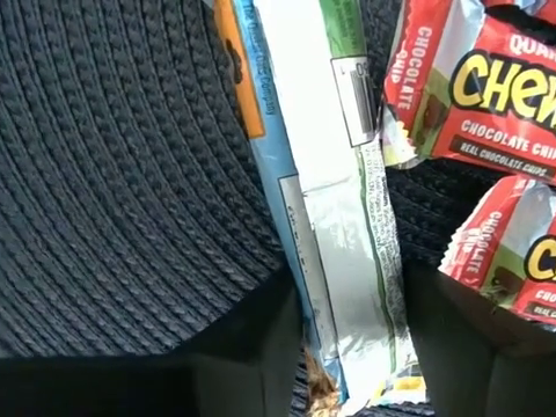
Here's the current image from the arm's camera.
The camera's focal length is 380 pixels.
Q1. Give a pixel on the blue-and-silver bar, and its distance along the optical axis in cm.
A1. column 329, row 220, 8.8 centimeters

